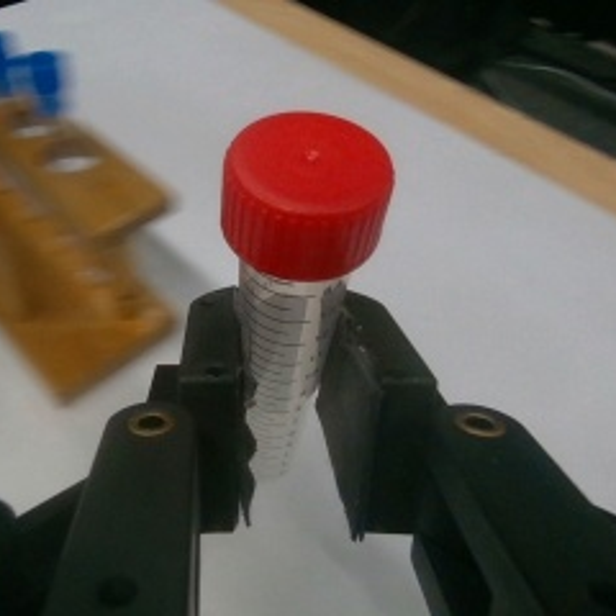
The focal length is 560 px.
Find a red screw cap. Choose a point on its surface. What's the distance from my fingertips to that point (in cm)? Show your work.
Where the fingertips would meet: pixel (271, 339), depth ≈ 11.2 cm
Red screw cap: pixel (309, 173), depth ≈ 5.6 cm
Forward = object depth - fingertip depth = 5.6 - 11.2 = -5.6 cm
Right of the fingertips ≈ -0.1 cm
Down from the fingertips ≈ -2.0 cm
Total distance = √(forward² + right² + down²) = √((-5.6)² + (-0.1)² + (-2.0)²) = 5.9 cm
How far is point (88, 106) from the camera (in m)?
0.395
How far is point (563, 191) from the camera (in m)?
0.361
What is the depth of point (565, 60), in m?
1.767
